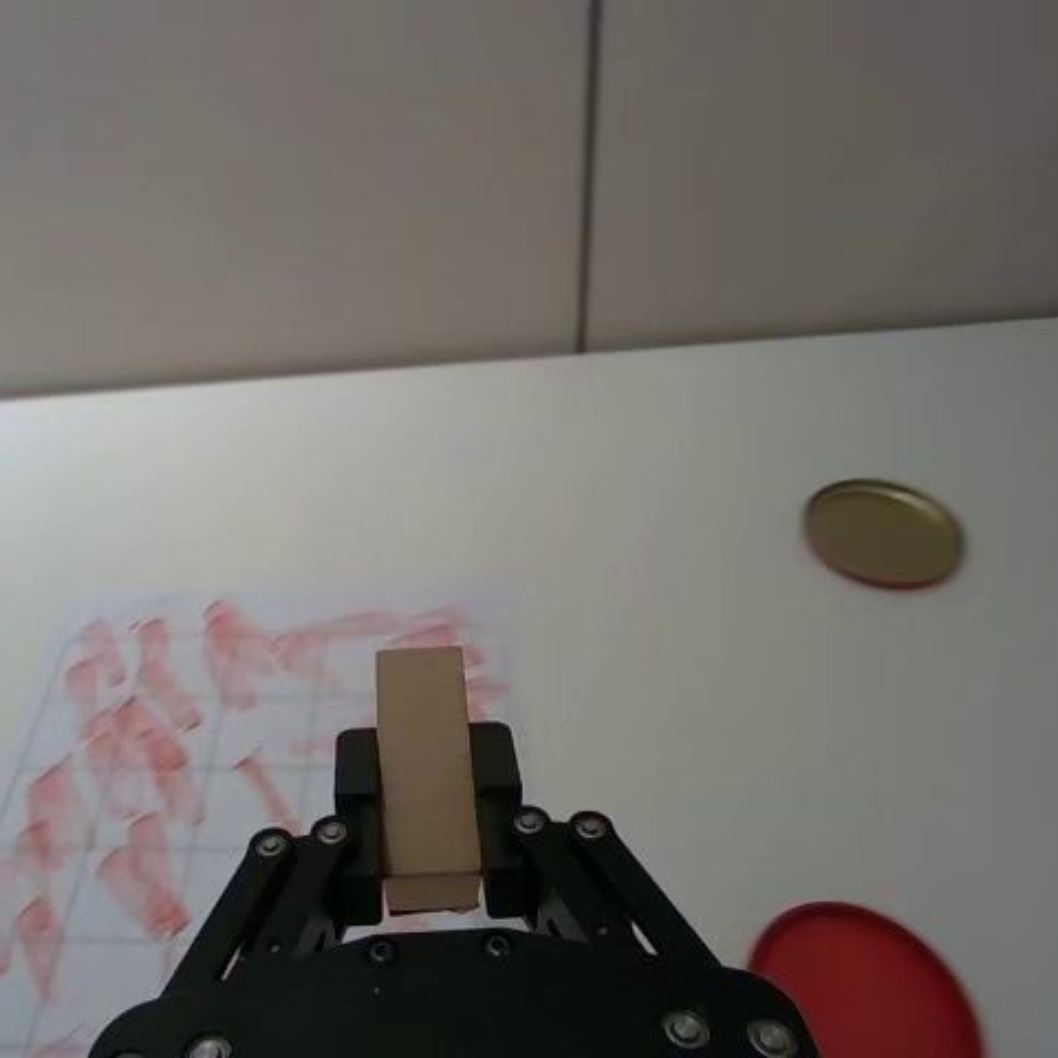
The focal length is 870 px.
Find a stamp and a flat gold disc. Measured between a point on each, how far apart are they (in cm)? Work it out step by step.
Stamp: pixel (426, 772), depth ≈ 16.2 cm
Flat gold disc: pixel (887, 536), depth ≈ 38.3 cm
Gap across the image ≈ 21.6 cm
Depth gap = 38.3 − 16.2 = 22.1 cm
Straight-line distance = √(gap across the image² + depth gap²) = √(21.6² + 22.1²) = 30.9 cm
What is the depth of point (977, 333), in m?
0.48
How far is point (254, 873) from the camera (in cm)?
14.2
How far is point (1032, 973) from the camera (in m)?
0.26
